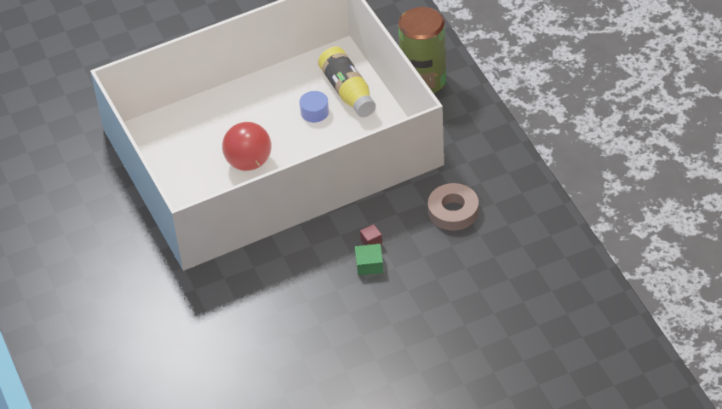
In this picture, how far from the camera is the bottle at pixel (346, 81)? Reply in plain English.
The camera is 2.86 m from the bottle at pixel (346, 81).
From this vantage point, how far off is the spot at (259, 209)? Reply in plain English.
I'd say 2.68 m.
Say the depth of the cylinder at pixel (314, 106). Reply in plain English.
Depth: 2.85 m.
